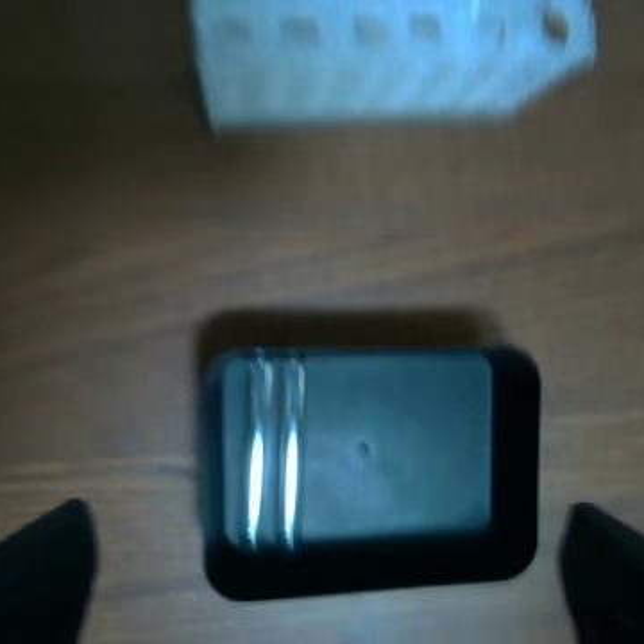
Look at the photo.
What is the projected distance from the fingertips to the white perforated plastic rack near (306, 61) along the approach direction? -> It's 0.218 m.
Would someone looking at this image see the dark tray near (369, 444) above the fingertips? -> Yes.
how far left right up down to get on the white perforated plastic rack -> Move 0.015 m left and 0.065 m up.
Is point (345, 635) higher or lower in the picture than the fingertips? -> Point (345, 635) is lower in the picture.
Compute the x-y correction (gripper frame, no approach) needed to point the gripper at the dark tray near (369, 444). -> Shift 0.020 m right and 0.146 m down.
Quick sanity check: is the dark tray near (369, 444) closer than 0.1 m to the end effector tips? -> no
